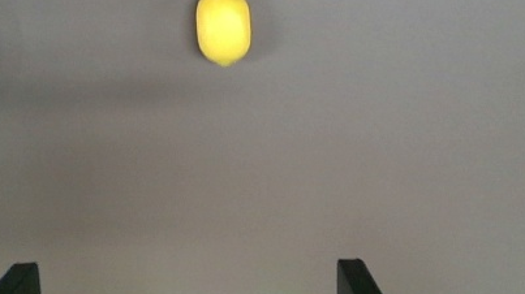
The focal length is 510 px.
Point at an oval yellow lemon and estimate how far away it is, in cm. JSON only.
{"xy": [224, 30], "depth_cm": 53.3}
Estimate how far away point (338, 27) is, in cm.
59.1
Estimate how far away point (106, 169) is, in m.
0.650
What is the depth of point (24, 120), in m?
0.630
